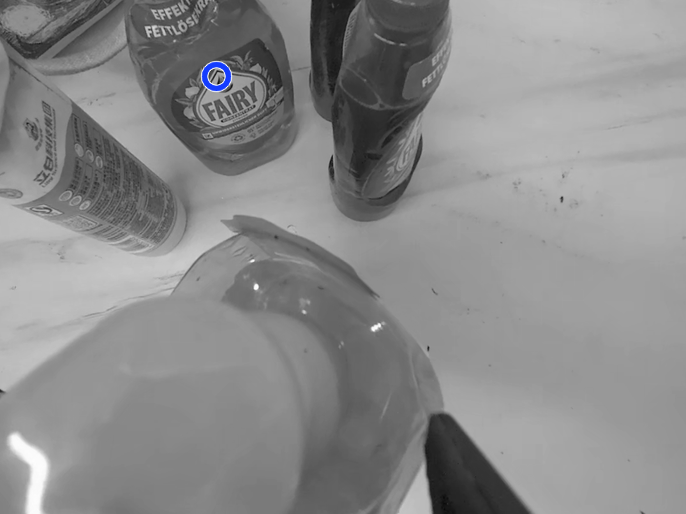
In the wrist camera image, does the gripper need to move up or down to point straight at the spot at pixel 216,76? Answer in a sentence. Move the hand up.
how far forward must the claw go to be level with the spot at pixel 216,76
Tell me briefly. 182 millimetres along the approach axis.
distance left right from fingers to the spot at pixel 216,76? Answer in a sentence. It comes to 51 millimetres to the left.
